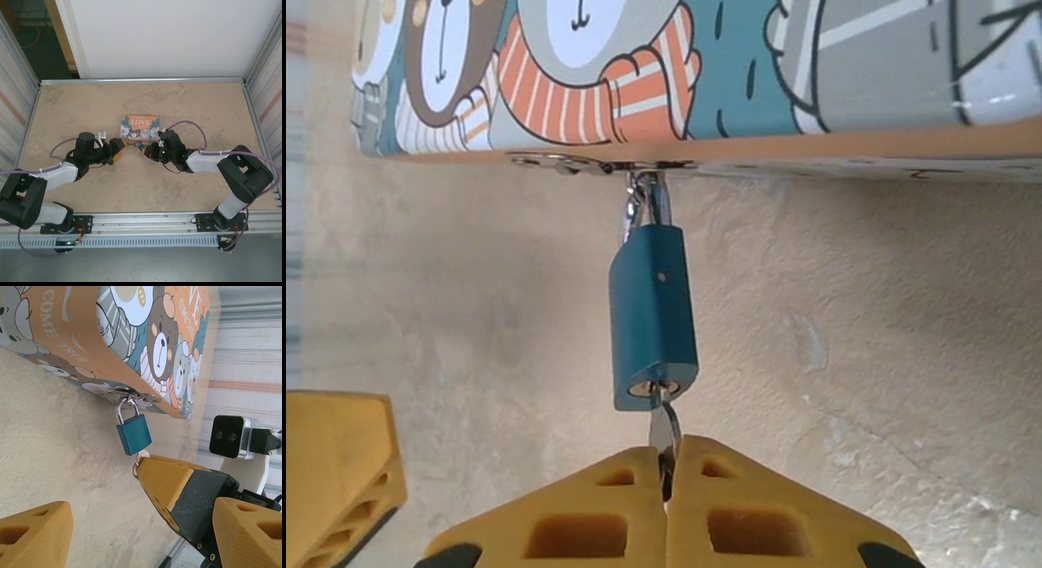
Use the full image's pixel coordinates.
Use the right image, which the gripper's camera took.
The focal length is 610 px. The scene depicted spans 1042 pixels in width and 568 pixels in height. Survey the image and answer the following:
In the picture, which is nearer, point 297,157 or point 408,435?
point 408,435

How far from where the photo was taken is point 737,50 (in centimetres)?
5.7

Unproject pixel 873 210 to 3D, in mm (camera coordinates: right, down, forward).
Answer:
(44, -16, 126)

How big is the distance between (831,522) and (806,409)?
0.072m

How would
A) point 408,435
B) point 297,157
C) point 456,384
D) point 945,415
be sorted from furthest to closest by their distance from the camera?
point 297,157 → point 408,435 → point 456,384 → point 945,415

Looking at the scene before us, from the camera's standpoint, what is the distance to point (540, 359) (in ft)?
0.755

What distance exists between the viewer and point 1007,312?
107mm

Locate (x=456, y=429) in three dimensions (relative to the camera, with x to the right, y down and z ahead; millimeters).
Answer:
(-99, 69, 291)

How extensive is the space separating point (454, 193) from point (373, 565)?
25.9 centimetres

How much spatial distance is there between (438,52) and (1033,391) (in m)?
0.123

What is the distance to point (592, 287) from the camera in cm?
20.3

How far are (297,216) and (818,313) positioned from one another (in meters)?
0.620

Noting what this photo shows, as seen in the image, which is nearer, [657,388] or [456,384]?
[657,388]

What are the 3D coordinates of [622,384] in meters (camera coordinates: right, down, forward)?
(-0.006, 0.015, 0.095)

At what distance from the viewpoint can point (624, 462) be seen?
0.085 metres

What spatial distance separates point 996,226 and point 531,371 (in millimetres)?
176

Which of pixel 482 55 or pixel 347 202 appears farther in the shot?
pixel 347 202

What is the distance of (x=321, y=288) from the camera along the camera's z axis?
49.6cm

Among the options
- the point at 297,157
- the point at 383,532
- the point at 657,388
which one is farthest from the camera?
the point at 297,157

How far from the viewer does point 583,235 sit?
8.16 inches

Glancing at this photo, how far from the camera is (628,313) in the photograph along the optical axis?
0.316 ft

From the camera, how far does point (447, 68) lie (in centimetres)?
10.8
